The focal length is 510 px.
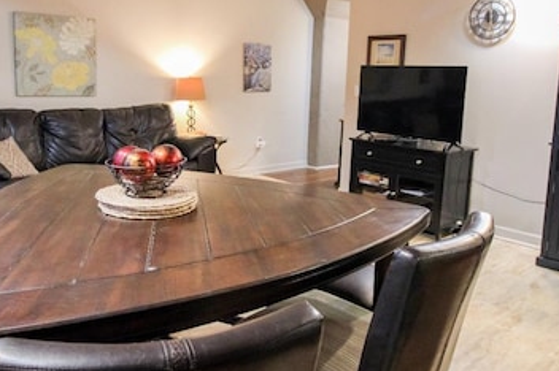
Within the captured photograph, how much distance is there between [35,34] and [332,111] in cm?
430

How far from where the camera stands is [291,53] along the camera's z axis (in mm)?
7061

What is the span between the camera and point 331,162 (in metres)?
7.76

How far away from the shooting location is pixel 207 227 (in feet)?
4.92

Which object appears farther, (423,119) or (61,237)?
(423,119)

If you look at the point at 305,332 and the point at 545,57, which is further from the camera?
the point at 545,57

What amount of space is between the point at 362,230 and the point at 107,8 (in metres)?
4.57

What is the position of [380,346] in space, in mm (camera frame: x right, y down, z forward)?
(217, 350, 1157)

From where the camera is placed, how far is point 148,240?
4.47 ft

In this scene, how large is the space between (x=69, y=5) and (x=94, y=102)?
990 millimetres

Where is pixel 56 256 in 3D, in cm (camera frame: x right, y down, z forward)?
(-54, 17, 121)

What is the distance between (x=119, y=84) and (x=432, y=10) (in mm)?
3231

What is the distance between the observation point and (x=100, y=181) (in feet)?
6.80

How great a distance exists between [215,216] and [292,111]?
5.80m

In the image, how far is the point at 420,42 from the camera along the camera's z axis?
479cm

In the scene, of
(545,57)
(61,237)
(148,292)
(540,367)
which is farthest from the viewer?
(545,57)

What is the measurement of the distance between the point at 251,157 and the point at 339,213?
5.21m

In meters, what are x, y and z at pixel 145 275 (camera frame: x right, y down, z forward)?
(-0.30, 0.20, 1.12)

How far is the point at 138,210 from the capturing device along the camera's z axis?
1.54 metres

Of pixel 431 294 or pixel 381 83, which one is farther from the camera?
pixel 381 83

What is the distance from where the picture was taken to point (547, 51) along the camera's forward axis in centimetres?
408

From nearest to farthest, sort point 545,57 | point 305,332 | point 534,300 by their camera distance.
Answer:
point 305,332
point 534,300
point 545,57

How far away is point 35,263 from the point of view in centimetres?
115
